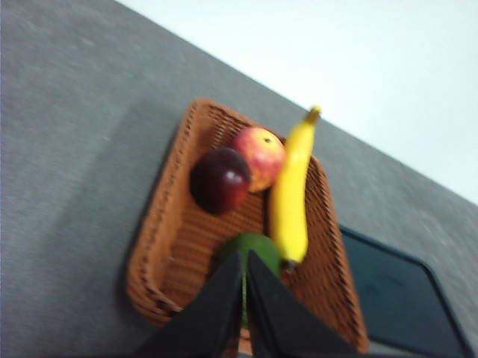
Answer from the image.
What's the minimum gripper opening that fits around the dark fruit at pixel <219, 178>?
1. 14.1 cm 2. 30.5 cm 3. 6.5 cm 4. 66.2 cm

3

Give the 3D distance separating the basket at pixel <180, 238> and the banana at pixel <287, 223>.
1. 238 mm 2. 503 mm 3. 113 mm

3

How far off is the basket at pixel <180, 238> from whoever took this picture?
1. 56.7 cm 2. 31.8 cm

2

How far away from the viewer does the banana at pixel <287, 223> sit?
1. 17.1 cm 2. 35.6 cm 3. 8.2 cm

2

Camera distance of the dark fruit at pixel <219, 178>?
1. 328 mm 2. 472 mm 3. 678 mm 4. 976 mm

1

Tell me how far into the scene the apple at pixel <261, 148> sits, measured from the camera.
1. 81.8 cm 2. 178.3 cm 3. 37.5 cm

3

